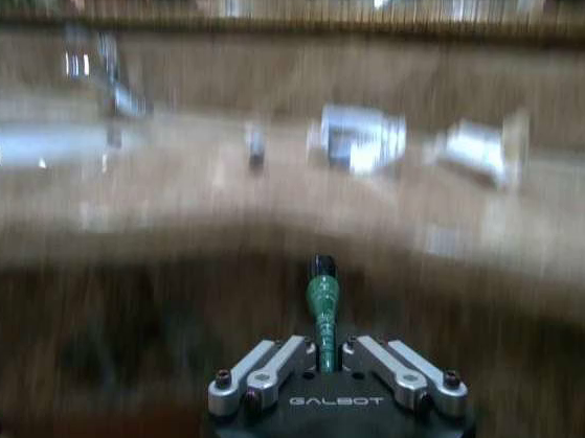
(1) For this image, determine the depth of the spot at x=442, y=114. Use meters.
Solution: 0.619 meters
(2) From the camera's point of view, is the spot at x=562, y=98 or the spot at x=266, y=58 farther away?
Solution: the spot at x=266, y=58
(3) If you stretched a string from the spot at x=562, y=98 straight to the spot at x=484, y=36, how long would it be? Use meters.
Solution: 0.150 meters
